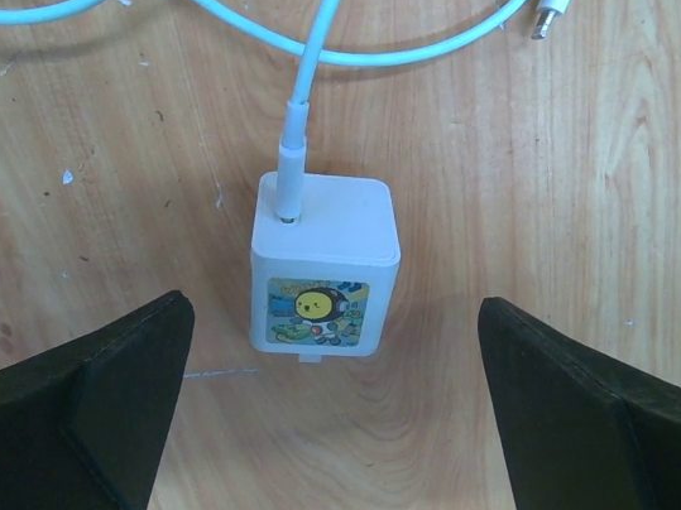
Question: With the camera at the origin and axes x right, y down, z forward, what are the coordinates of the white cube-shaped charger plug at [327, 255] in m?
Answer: [-0.002, 0.005, 0.114]

